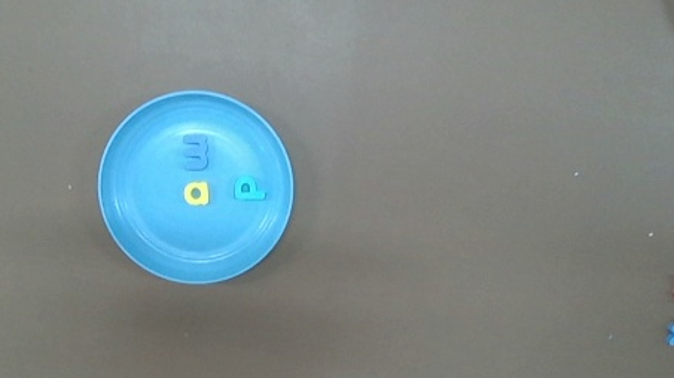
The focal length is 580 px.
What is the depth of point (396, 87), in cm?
59.7
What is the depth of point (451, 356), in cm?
64.5
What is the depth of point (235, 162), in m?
0.60
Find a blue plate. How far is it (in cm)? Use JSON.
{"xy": [195, 174], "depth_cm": 59.9}
